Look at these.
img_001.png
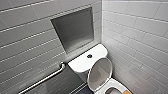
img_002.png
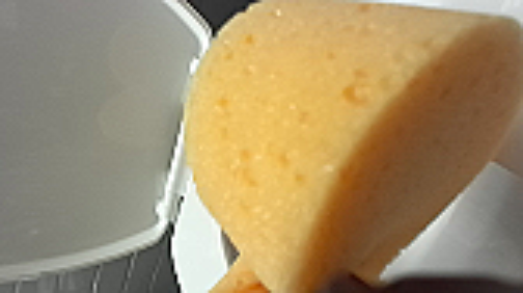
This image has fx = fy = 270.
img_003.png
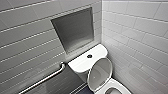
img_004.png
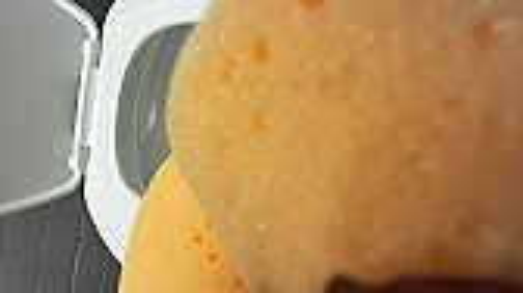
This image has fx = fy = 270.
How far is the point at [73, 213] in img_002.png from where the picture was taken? 32.8cm
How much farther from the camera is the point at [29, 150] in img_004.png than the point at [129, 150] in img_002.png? 8.3cm
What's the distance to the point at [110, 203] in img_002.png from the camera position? 34.7cm
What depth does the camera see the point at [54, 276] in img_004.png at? 78.7cm
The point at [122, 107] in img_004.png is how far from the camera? 43.5cm
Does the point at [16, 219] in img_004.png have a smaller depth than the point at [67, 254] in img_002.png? no
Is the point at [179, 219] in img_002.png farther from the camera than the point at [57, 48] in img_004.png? no
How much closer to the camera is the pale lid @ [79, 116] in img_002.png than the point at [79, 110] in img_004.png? 14.6cm
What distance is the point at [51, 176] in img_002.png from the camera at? 30.6cm
